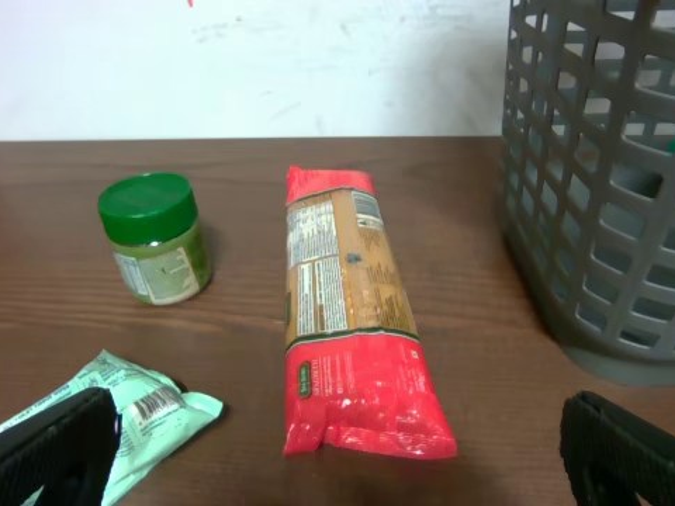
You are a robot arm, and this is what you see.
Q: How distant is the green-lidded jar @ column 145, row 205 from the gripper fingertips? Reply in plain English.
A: Measured from the fingertips, the green-lidded jar @ column 145, row 205 is 26.6cm away.
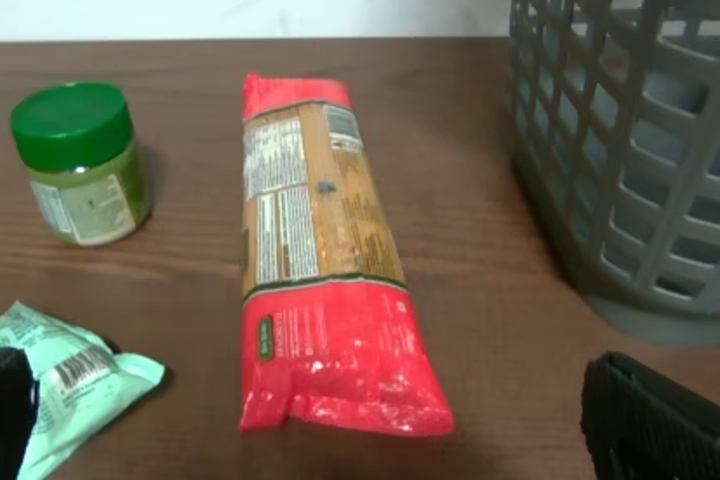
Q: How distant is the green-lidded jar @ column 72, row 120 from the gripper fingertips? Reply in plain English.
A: Measured from the fingertips, the green-lidded jar @ column 72, row 120 is 26.8cm away.
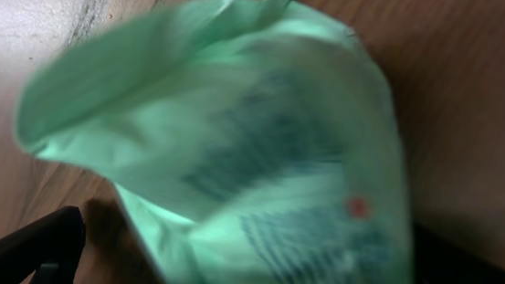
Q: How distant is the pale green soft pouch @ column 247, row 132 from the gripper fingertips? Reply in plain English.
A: Measured from the fingertips, the pale green soft pouch @ column 247, row 132 is 3.7cm away.
